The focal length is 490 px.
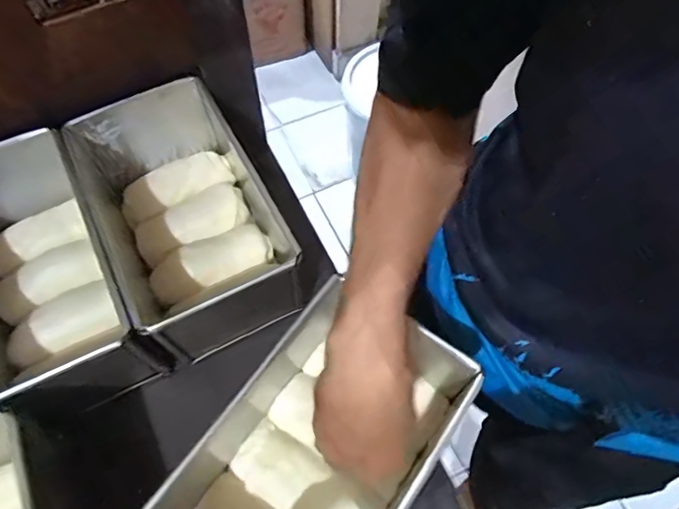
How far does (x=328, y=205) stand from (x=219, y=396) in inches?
39.80

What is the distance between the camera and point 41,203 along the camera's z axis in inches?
22.45

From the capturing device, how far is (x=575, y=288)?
1.075 ft

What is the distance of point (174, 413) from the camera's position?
509mm

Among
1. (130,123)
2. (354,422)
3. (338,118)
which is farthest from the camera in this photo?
(338,118)

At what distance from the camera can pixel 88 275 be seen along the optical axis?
1.779 ft

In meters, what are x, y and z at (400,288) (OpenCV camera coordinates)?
(0.041, 0.023, 0.335)

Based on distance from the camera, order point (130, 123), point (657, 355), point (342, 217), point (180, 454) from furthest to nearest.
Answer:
1. point (342, 217)
2. point (130, 123)
3. point (180, 454)
4. point (657, 355)

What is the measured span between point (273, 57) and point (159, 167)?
1188 millimetres

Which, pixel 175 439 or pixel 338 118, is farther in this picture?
pixel 338 118

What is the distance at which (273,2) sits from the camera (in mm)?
1505

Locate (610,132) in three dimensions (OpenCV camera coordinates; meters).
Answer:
(0.150, -0.068, 0.275)

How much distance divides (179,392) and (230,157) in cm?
28.8

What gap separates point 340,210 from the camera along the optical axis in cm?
147.2

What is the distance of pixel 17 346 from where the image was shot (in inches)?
19.98

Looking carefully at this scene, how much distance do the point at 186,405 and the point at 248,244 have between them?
0.186m

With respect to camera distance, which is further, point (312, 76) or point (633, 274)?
point (312, 76)

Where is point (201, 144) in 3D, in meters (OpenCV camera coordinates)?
(-0.172, -0.137, 0.616)

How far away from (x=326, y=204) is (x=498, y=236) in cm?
113.4

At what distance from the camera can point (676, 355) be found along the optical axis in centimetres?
26.8

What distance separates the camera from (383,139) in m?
0.359

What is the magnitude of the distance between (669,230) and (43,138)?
21.73 inches
